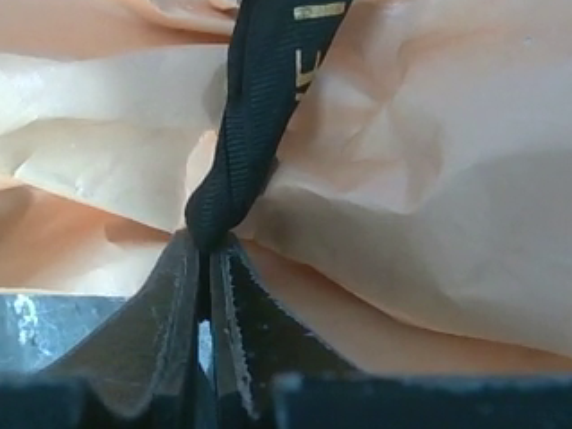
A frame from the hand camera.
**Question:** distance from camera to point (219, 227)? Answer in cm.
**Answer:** 13.5 centimeters.

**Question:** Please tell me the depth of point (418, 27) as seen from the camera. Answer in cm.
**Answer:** 13.5 centimeters.

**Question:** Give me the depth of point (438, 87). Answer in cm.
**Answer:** 13.1 centimeters.

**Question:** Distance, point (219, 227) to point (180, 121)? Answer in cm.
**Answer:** 2.2 centimeters.

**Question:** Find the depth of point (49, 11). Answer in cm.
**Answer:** 12.8 centimeters.

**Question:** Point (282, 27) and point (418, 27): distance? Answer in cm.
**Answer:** 2.7 centimeters.

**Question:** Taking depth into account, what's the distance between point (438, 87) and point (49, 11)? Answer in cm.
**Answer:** 7.5 centimeters.

